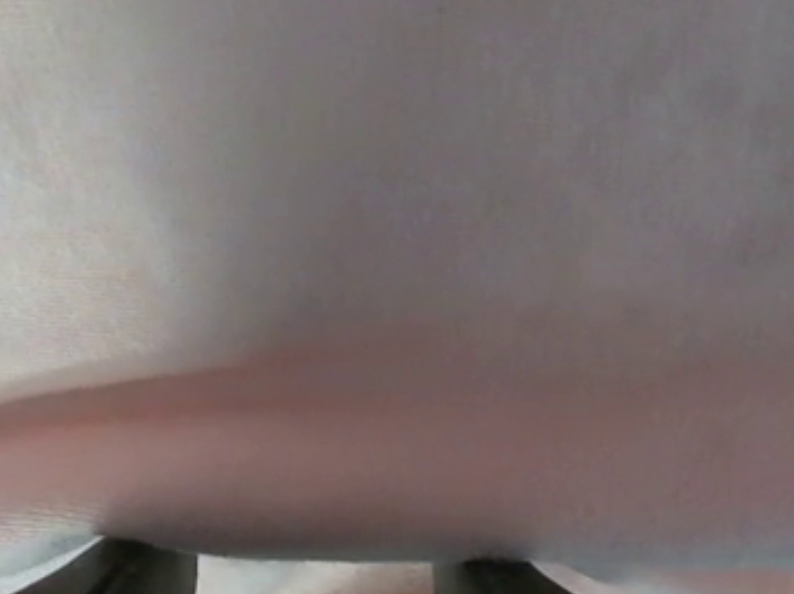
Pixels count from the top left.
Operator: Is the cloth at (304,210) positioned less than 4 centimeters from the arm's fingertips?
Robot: No.
